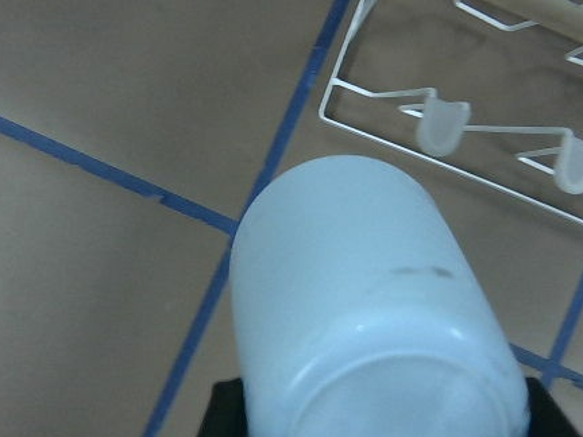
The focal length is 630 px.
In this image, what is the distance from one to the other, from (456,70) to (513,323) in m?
0.182

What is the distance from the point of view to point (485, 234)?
0.434 meters

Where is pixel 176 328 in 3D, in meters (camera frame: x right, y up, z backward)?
(-0.078, -0.074, -0.436)

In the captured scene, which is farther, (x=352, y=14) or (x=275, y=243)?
(x=352, y=14)

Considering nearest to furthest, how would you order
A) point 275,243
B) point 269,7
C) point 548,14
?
1. point 275,243
2. point 548,14
3. point 269,7

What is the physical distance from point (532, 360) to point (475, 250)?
90mm

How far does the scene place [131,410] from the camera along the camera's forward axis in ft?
1.446

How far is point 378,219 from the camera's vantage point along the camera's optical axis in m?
0.158

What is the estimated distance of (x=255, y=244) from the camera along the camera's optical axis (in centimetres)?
17.6

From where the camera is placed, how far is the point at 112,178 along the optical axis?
1.399 feet

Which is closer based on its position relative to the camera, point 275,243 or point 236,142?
point 275,243

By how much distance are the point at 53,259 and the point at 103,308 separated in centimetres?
4.6

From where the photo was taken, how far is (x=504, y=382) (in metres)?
0.130

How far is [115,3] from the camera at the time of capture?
416mm

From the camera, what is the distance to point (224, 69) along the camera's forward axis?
42.1cm

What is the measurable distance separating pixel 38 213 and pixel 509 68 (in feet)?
1.096

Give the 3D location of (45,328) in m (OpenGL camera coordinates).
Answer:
(-0.164, -0.073, -0.435)

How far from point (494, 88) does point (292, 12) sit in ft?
0.487

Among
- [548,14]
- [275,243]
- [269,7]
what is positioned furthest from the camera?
[269,7]

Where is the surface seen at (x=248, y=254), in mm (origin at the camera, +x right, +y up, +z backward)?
(-12, -10, -177)

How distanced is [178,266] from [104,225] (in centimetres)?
5.6

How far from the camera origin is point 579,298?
43.8 cm

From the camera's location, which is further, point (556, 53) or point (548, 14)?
point (556, 53)
